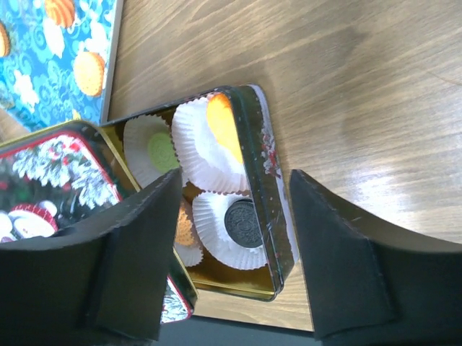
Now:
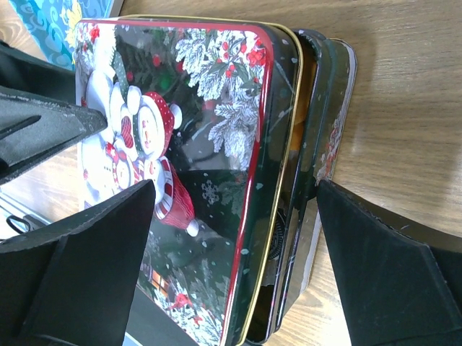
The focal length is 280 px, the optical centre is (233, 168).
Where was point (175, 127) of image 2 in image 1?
moved
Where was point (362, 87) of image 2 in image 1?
[274, 108]
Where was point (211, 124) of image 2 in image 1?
moved
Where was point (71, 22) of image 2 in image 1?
hidden
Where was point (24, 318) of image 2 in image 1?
on the gripper
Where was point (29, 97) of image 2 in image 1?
hidden
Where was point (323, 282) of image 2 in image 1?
hidden
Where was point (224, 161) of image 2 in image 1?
moved
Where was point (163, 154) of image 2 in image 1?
moved
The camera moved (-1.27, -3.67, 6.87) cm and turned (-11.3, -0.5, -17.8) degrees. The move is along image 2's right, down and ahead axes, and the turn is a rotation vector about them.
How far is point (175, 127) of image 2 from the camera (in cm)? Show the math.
In image 1: it moved, so can't triangulate
Depth by eye ~ 13.0 cm
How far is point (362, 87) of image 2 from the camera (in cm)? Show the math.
In image 1: (274, 108)
Lens distortion: small
Corrected for the turn = (274, 108) rotated by (11.3, 0.5, 17.8) degrees = (305, 65)
Shift in x = 305 - 362 = -57 px
Pixels from centre = 305 - 233 = 72 px
Depth = (focal length * move right - pixels from centre * move ahead) / shift = (280 * (-1.27) - 72 * 6.87) / (-57) = (-355.6 - 494.64) / (-57) = -850.24 / (-57) = 14.9 cm
